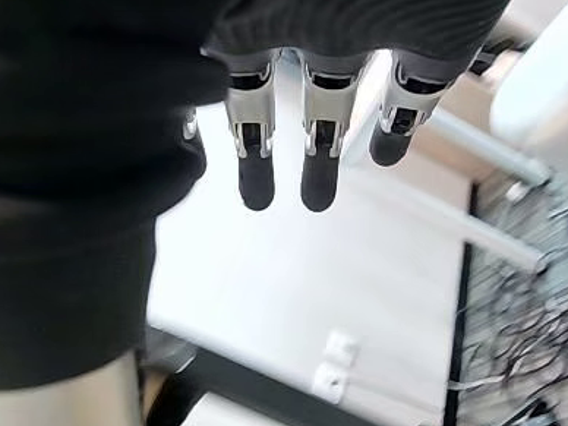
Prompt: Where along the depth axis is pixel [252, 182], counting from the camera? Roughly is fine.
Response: 17cm.

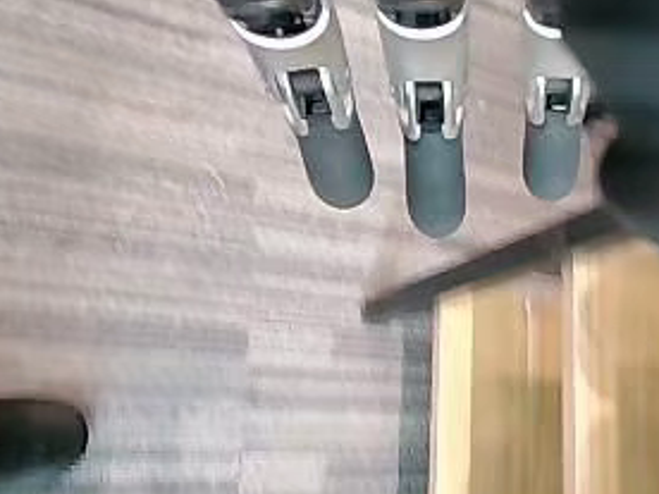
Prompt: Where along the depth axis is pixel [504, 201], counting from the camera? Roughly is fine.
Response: 74cm.

